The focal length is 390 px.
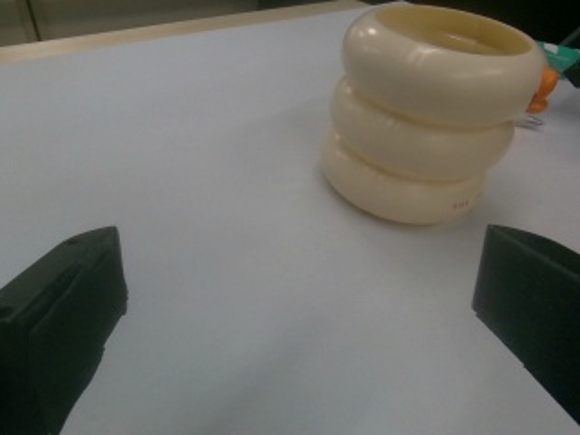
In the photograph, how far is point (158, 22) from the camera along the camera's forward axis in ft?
4.884

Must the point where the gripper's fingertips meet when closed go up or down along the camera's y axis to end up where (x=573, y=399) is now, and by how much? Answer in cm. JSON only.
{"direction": "down", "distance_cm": 2.5}

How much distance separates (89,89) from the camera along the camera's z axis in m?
0.311

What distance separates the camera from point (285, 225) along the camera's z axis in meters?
0.227

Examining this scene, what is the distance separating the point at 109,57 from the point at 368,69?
0.909 feet

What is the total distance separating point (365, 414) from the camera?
0.155 m

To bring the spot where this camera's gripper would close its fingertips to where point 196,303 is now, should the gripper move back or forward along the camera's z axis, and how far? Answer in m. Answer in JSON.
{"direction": "forward", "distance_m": 0.067}

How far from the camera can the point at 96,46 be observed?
0.426m

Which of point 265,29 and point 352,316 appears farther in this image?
point 265,29

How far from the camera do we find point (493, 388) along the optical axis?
171mm

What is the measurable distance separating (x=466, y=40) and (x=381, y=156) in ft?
0.329

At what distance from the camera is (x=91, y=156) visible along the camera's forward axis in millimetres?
249

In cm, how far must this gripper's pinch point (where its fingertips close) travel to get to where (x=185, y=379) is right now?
8.3

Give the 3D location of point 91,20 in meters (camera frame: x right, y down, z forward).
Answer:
(-0.689, -0.684, 1.310)

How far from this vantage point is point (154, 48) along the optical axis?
38.5cm

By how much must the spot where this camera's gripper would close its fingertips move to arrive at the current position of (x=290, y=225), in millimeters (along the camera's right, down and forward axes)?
(-1, -3, 114)

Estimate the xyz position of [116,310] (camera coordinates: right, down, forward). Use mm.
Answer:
(-37, 20, 82)

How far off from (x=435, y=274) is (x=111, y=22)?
1.540 metres

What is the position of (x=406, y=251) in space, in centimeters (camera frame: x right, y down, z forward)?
(6.5, 1.9, 22.4)

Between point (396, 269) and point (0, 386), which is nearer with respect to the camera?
point (0, 386)

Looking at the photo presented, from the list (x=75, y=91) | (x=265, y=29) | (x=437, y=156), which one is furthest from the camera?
(x=265, y=29)

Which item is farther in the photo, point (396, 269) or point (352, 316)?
point (396, 269)

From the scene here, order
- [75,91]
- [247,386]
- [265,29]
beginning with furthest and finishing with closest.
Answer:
[265,29], [75,91], [247,386]

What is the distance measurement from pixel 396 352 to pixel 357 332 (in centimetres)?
1.8

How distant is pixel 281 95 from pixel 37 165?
0.201m

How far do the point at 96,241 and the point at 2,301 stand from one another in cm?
2.2

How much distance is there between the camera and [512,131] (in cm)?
21.6
